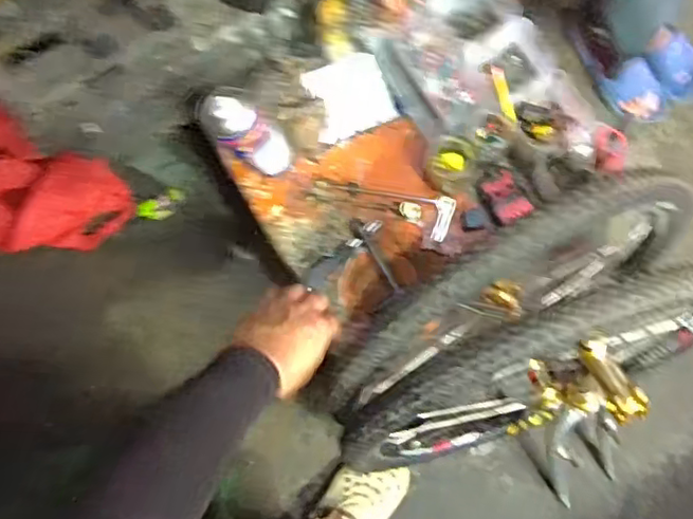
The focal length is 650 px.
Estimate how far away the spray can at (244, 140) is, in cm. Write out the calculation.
Edge pixels: (202, 101), (292, 164)
Physical size: about 14.1 cm
Size in the image = sqrt((292 - 202)^2 + (164 - 101)^2) = 110 px
Distance from the camera = focal length * physical size / size in the image = 650 * 14.1 / 110 = 83.3 cm
